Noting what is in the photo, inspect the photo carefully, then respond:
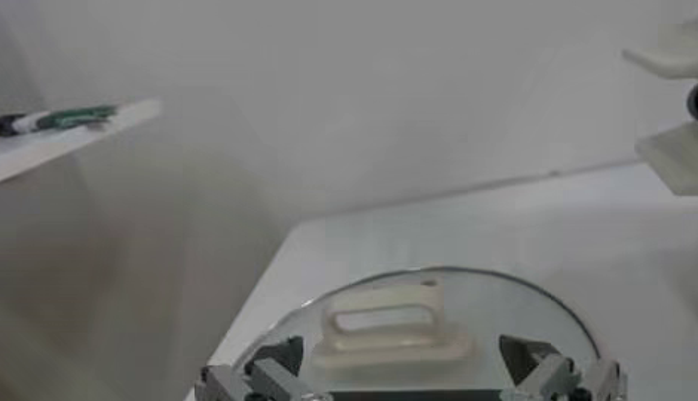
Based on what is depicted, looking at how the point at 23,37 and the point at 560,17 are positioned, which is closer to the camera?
the point at 560,17

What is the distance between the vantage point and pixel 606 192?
54.2 centimetres

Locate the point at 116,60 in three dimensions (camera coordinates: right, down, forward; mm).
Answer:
(-312, -188, 687)

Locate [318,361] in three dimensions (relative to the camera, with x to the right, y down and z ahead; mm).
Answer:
(-22, 120, 359)

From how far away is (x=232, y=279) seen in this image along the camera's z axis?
2.570ft

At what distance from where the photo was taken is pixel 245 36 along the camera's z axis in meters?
0.643

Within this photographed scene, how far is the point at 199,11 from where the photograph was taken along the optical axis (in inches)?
25.31

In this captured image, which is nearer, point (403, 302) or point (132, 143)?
point (403, 302)

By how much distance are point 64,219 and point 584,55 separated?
0.790 m

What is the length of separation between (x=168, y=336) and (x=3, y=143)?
48.5 cm

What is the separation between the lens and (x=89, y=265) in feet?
2.709

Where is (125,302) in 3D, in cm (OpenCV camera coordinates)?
(-38.0, 17.4, 84.2)

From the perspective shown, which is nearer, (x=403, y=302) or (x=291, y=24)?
(x=403, y=302)

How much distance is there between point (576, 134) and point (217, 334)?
25.14 inches

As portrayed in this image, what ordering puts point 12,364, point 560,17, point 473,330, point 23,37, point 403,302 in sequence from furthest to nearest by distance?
point 12,364, point 23,37, point 560,17, point 473,330, point 403,302

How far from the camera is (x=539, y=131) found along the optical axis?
61.2cm

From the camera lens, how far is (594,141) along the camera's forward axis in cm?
60.3

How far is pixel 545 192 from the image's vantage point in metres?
0.586

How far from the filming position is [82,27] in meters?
0.680

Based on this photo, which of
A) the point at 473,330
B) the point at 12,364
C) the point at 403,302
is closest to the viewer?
the point at 403,302

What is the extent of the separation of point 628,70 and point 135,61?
2.049ft

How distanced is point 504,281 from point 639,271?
4.31 inches

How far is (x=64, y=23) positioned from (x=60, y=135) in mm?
348
